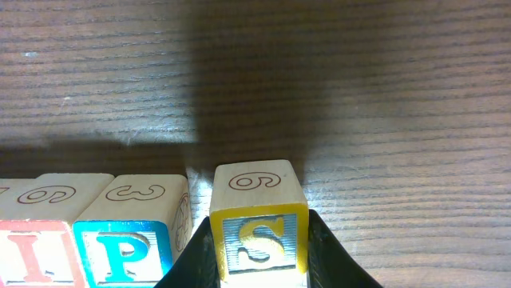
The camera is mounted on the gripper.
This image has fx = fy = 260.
**Question:** Does the cube at x=258, y=208 come in wider than 1 cm?
[a] Yes
[b] No
**Answer:** [a] Yes

**Question:** In this photo, with respect to the block at x=132, y=229, does the cube at x=258, y=208 appear left or right?
[a] left
[b] right
**Answer:** [b] right

